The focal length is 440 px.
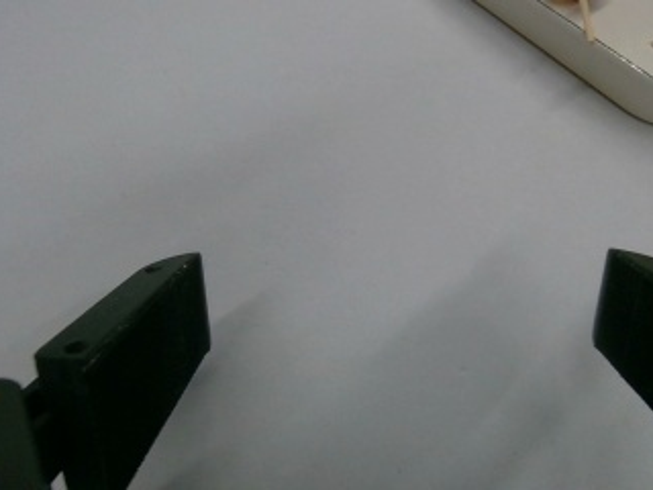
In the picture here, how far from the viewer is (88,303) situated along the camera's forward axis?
11.6 centimetres

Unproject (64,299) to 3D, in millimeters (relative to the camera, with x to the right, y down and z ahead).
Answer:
(-66, 14, 116)

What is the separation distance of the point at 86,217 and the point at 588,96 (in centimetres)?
17.5

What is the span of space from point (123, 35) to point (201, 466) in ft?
0.493

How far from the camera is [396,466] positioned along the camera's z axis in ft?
0.321

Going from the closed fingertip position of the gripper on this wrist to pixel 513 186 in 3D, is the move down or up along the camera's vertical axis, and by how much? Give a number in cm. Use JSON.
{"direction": "up", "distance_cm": 2.6}

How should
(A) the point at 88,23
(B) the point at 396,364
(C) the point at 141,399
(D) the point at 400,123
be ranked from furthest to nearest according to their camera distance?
(A) the point at 88,23, (D) the point at 400,123, (B) the point at 396,364, (C) the point at 141,399

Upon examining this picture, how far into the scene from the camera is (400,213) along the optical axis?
13.1 centimetres

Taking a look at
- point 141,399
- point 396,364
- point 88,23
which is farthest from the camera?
point 88,23

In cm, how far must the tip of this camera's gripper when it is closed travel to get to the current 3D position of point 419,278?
1.2

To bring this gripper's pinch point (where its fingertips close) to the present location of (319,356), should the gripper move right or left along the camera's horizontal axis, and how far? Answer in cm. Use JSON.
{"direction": "left", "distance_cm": 1.9}

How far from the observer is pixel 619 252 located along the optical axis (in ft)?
0.268

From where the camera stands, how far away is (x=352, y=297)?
118mm

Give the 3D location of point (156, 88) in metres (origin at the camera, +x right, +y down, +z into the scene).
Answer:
(-0.057, -0.053, 0.153)

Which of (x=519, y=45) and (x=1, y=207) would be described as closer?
(x=1, y=207)

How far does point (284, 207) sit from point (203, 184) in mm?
26

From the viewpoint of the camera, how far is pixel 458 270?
122mm

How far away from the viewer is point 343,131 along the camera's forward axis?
146 millimetres

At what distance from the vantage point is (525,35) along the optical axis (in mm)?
171

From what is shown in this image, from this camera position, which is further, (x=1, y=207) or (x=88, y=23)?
(x=88, y=23)

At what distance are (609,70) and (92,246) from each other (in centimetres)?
17.4

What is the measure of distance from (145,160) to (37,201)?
0.102ft

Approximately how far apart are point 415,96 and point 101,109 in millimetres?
105

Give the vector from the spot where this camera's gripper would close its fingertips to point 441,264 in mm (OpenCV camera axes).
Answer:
(15, -2, 10)

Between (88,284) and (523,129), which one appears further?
(523,129)

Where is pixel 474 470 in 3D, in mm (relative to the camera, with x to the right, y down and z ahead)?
(34, 51, 98)

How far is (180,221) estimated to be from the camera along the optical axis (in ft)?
0.420
